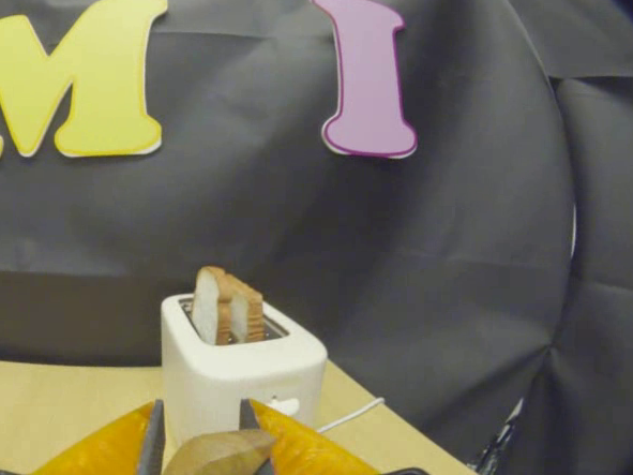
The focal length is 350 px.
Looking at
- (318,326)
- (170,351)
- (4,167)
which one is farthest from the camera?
(318,326)

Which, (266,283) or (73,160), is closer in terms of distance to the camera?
(73,160)

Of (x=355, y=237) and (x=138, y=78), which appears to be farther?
(x=355, y=237)

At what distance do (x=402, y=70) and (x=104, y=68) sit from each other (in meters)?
0.43

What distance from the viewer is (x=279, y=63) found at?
437 millimetres

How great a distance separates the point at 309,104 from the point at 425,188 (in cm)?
22.8

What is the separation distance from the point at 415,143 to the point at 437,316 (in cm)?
31.6

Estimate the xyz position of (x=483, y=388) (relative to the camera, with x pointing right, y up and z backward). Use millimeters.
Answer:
(347, -293, -560)

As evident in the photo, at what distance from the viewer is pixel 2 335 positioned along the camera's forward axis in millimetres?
358

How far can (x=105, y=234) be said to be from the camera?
39.7 centimetres

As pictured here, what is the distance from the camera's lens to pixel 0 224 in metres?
0.34

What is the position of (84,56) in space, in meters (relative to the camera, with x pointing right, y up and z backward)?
(-0.295, 0.315, -0.365)

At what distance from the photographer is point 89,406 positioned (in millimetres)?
326

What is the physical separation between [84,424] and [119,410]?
55mm

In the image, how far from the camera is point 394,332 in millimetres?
581

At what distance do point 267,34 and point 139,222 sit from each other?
0.36 meters

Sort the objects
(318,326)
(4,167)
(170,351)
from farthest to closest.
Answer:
(318,326) > (4,167) > (170,351)

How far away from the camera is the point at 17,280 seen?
0.35 m

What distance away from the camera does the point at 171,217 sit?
0.42 metres

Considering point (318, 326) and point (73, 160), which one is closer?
point (73, 160)

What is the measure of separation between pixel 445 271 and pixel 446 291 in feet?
0.12

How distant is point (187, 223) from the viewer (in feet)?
1.42

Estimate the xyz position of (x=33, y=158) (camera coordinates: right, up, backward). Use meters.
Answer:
(-0.370, 0.142, -0.358)
